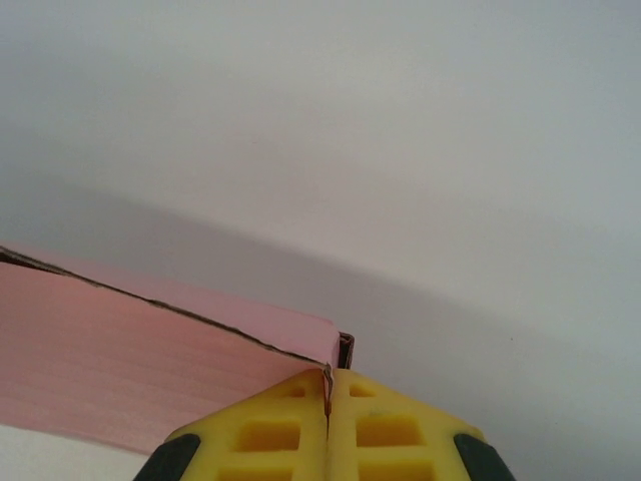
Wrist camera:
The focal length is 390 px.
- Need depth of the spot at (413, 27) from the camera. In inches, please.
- 12.9 in
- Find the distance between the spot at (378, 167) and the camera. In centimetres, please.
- 25.6 cm
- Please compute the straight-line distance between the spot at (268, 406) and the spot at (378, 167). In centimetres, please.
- 20.4 cm
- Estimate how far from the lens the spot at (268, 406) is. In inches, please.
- 2.9 in
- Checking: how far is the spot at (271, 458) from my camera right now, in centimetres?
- 5.8 cm
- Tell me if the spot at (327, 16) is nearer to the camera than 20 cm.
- no
